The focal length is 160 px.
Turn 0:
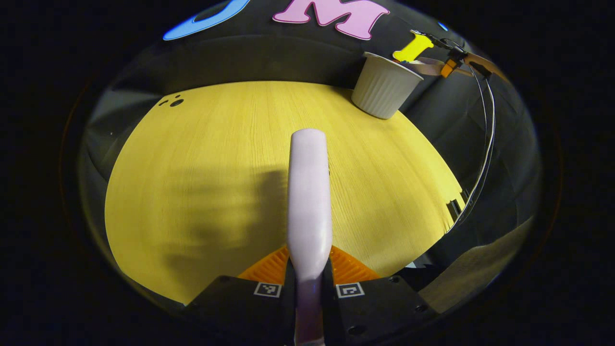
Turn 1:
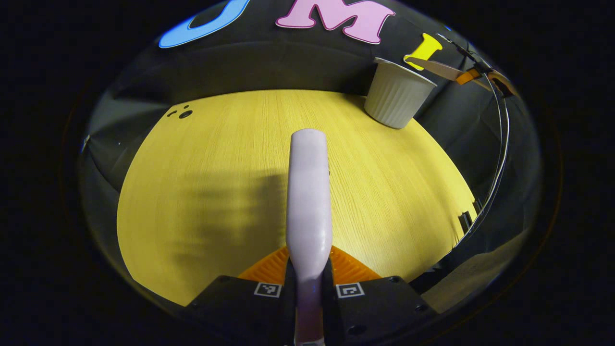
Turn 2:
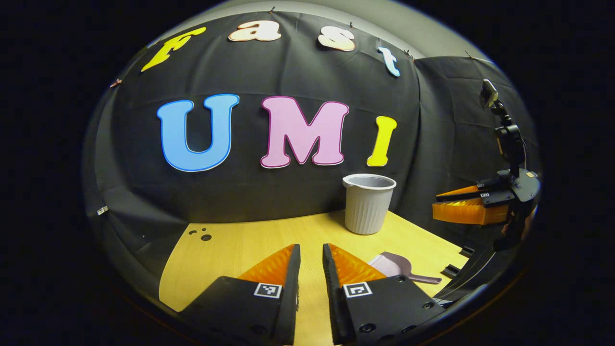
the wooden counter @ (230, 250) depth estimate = 45 cm.
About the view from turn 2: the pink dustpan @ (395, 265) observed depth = 36 cm.
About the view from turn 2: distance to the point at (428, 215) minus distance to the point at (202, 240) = 34 cm.
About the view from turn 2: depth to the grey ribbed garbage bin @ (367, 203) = 54 cm.
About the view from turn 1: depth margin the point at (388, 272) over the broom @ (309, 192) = 6 cm.
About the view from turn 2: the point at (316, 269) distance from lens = 40 cm.
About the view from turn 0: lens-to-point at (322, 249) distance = 11 cm.
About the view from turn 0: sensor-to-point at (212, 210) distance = 20 cm.
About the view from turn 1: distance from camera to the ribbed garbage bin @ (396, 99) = 35 cm.
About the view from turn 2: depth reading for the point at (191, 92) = 34 cm.
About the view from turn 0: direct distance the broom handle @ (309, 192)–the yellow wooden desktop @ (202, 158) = 24 cm.
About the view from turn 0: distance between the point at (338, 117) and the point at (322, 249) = 40 cm.
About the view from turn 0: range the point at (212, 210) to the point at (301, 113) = 33 cm.
